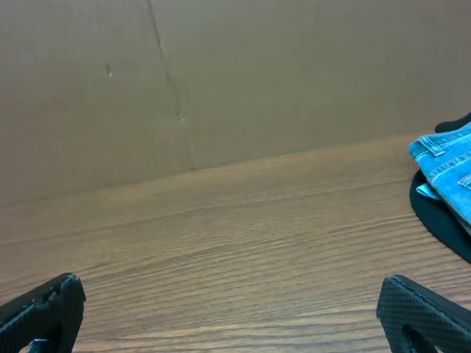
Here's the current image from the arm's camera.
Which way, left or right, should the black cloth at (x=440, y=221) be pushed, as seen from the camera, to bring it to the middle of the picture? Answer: left
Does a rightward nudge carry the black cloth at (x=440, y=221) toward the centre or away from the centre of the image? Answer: away from the centre
